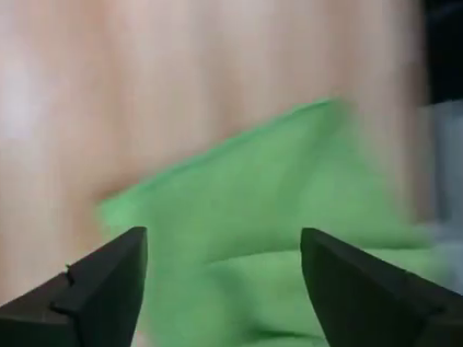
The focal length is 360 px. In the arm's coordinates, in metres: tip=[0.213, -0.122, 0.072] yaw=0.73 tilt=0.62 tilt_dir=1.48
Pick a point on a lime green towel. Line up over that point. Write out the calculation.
Lime green towel: pixel (288, 178)
Going straight down, the gripper lands at: (147, 228)
Offset right in the image ≈ 0.084 m
Offset up in the image ≈ 0.026 m
Image right, in the arm's axes = (cos(yaw), sin(yaw)) = (cos(0.73), sin(0.73)) = (0.745, 0.667)
Image up, in the arm's axes = (-sin(yaw), cos(yaw)) = (-0.667, 0.745)
Move = offset right × image right + offset up × image up = 0.084 × (0.745, 0.667) + 0.026 × (-0.667, 0.745) = (0.045, 0.075) m
Target = tip + move = (0.213, -0.122) + (0.045, 0.075) = (0.258, -0.047) m
Distance to move = √(0.045² + 0.075²) = 0.087 m
Already lined up (within 0.02 m)? 0.087 ≥ 0.02, so no
